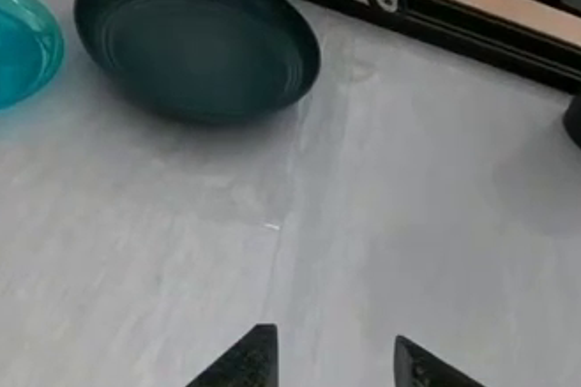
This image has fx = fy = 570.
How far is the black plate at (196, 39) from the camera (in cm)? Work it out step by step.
Actual span: about 19.4 cm
Opposite edges: (75, 5), (316, 77)
Span in pixels = sqrt((316 - 75)^2 + (77 - 5)^2) = 252 px
Depth = focal length * actual span / span in pixels = 570 * 19.4 / 252 = 43.9 cm
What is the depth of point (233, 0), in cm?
51.1
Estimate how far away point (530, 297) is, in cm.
43.1
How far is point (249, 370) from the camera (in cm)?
8.4
